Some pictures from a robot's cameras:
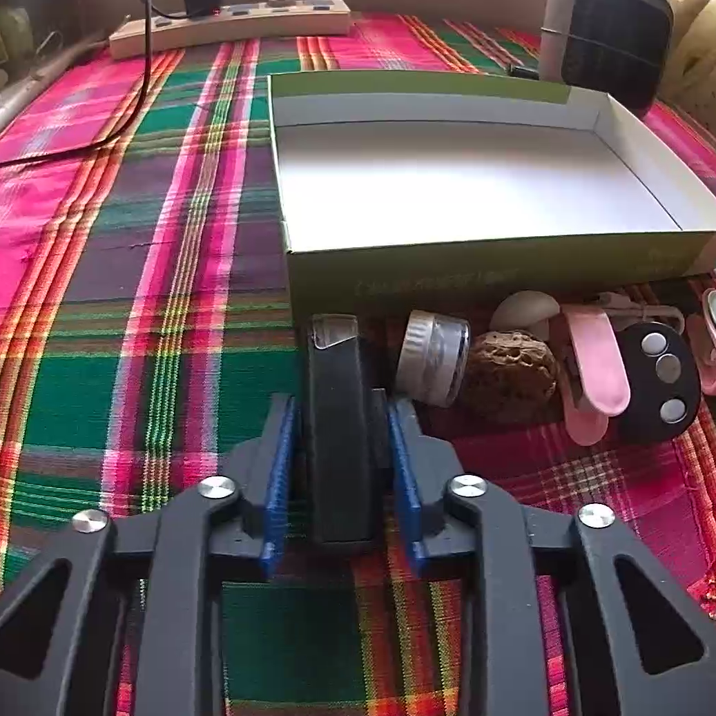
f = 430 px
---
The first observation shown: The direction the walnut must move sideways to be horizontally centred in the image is left.
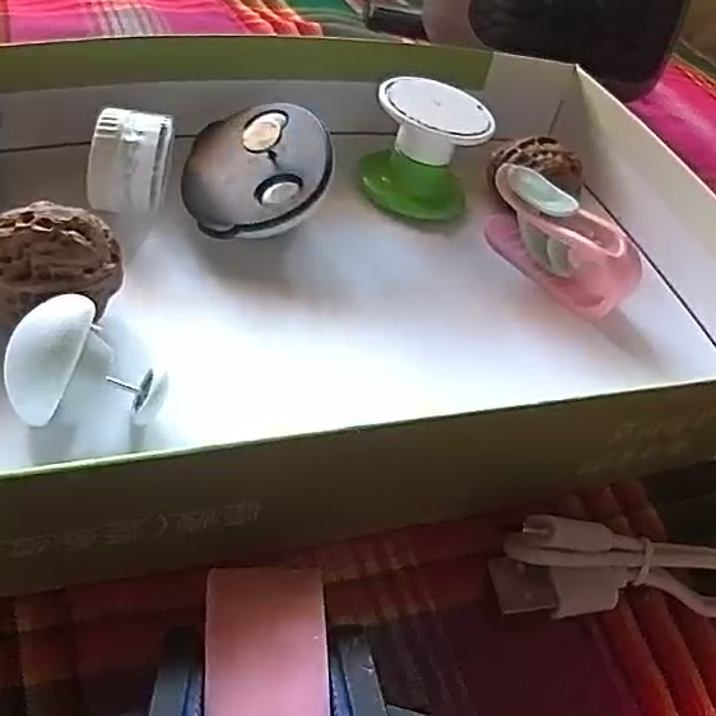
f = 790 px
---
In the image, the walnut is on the left.
